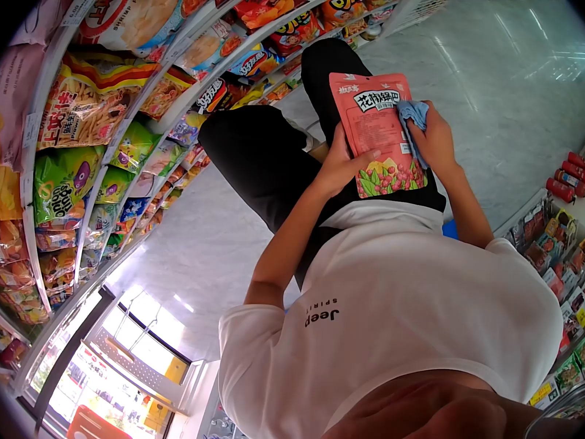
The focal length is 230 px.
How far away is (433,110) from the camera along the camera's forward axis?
304 mm

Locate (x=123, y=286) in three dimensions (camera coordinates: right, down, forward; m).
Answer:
(-1.890, 0.726, 1.884)

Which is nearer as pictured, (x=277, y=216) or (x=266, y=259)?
(x=266, y=259)

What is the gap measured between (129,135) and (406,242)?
64.8 cm

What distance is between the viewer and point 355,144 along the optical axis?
1.265 feet

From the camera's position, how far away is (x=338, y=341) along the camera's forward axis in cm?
21.8

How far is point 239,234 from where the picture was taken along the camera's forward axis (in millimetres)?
1414

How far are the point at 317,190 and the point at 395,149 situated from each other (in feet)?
0.539

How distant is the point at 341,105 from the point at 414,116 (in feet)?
0.452

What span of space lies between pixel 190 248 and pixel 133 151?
1.175 metres

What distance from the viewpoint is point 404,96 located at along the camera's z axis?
366 mm

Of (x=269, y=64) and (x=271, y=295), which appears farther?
(x=269, y=64)

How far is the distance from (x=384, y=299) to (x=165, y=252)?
1.812m

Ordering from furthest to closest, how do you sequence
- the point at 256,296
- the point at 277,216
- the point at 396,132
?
1. the point at 277,216
2. the point at 256,296
3. the point at 396,132

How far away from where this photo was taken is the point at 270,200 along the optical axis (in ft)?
1.620

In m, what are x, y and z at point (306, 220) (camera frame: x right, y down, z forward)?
(0.025, 0.002, 0.410)

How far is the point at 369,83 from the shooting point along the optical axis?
0.371m

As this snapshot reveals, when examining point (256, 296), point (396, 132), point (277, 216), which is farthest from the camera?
point (277, 216)

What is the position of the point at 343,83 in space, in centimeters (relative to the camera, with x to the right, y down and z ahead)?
(9.4, -26.3, 36.8)

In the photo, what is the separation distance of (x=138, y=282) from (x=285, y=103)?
2.224 metres

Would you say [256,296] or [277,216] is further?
[277,216]

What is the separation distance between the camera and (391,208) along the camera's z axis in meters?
0.404

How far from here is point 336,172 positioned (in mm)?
386
